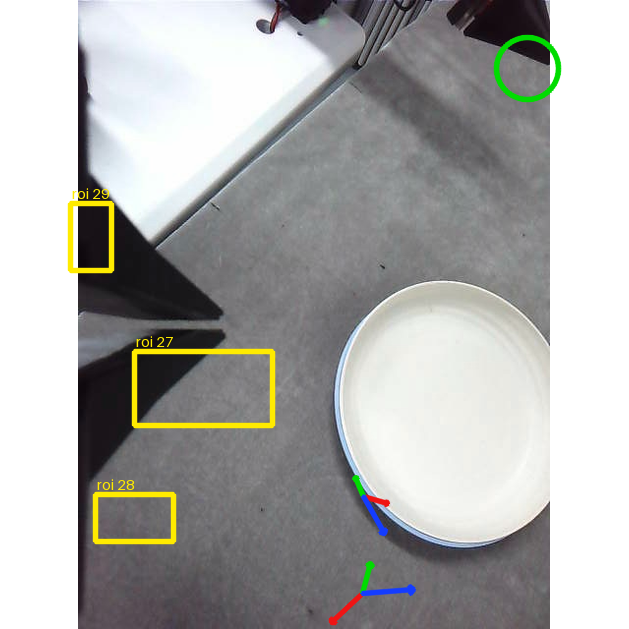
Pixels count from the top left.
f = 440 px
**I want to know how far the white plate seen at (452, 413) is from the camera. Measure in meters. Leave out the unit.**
0.376

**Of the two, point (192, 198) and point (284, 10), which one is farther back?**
point (284, 10)

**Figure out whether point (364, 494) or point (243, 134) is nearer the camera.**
point (364, 494)

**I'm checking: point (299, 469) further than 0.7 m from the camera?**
no

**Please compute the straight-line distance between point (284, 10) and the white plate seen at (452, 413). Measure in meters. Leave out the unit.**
0.443

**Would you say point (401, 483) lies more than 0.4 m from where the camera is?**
no

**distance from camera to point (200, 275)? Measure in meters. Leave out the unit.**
0.352

